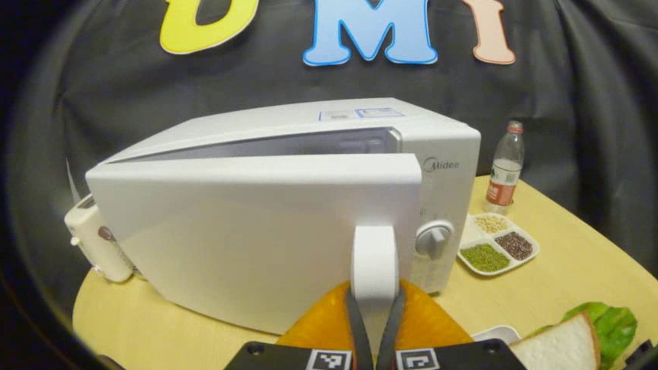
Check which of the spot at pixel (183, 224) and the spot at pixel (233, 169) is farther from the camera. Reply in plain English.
That would be the spot at pixel (183, 224).
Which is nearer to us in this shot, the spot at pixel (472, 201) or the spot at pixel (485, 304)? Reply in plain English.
The spot at pixel (485, 304), by the look of it.
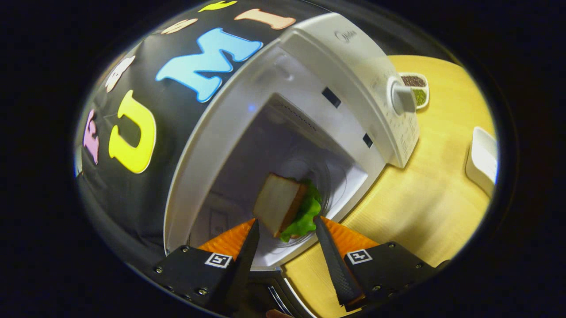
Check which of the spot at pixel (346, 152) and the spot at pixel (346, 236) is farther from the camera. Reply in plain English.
That would be the spot at pixel (346, 152).
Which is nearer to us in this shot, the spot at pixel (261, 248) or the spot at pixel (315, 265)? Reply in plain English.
The spot at pixel (315, 265), by the look of it.
